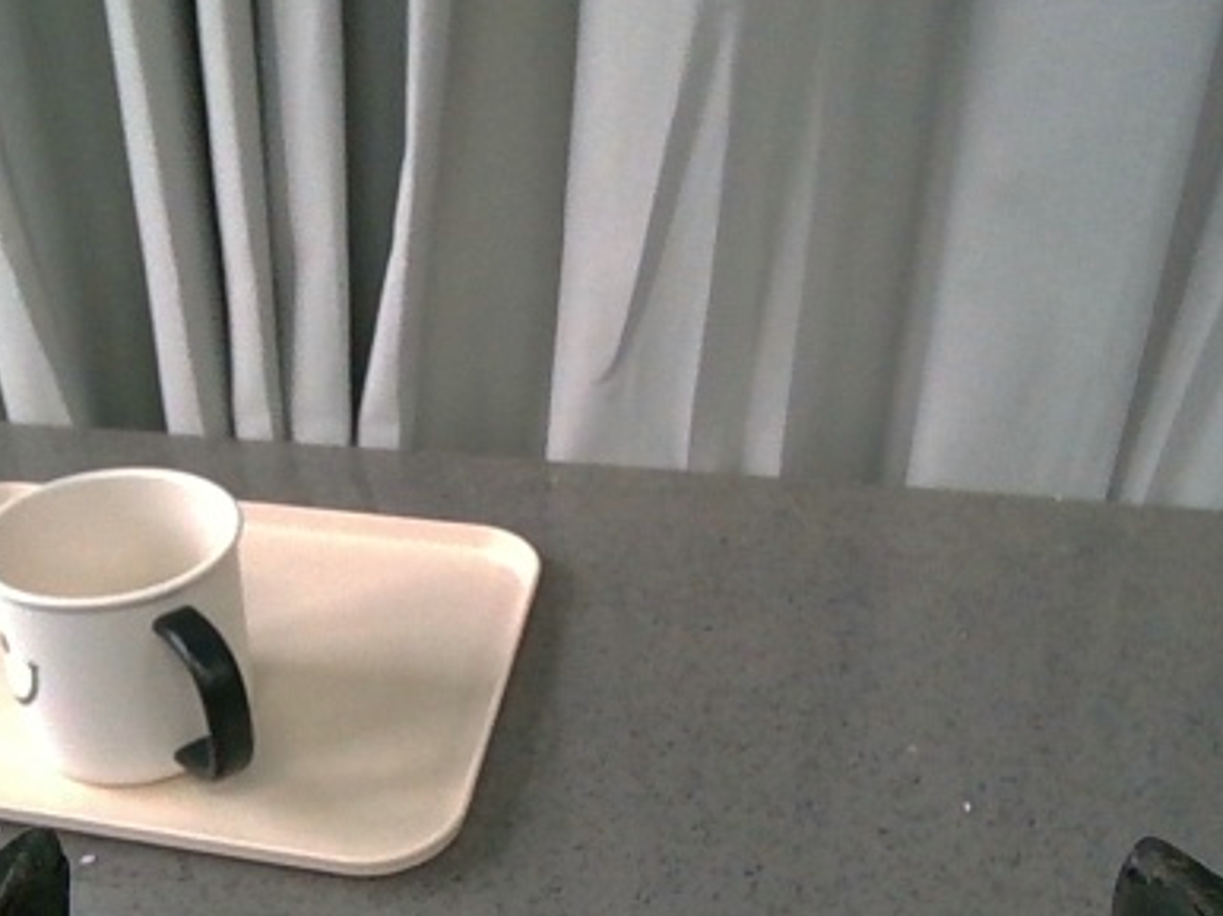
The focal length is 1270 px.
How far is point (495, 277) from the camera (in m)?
0.656
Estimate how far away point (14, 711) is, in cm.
50.7
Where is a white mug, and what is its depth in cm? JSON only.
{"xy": [96, 670], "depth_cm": 42.9}
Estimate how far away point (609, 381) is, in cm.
64.8
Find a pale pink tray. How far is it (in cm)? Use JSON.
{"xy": [384, 622], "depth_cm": 55.9}
